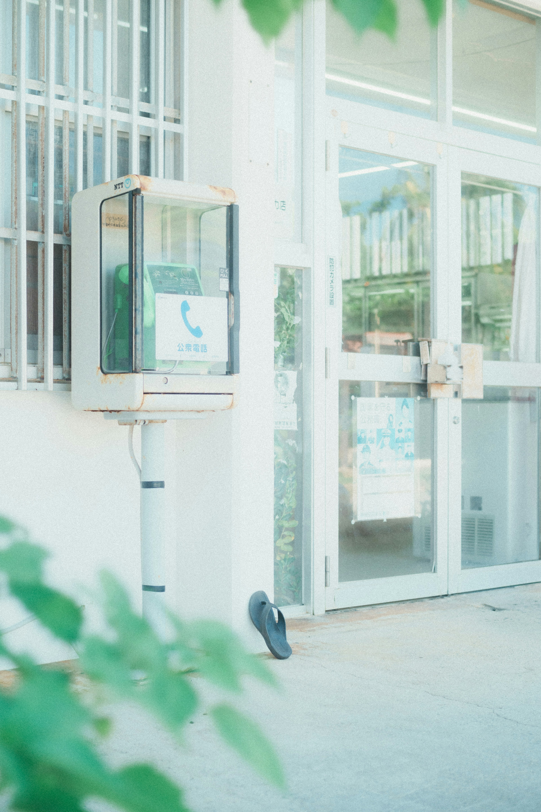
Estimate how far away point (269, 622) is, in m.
3.641
